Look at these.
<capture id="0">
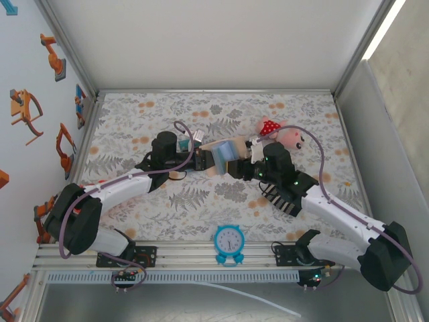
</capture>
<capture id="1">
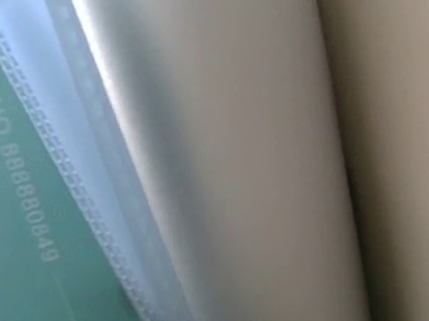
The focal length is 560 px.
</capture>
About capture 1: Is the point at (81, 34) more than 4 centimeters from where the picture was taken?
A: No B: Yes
B
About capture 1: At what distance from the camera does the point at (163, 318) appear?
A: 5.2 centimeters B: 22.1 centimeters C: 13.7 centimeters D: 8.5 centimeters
D
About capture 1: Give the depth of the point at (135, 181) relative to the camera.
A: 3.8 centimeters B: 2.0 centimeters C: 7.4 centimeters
C
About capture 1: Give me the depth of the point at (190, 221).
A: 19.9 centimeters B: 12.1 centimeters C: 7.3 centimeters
C
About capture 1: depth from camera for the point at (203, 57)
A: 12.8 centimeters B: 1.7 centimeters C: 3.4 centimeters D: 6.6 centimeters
D
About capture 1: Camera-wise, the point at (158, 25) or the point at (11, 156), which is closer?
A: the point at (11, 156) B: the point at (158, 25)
B
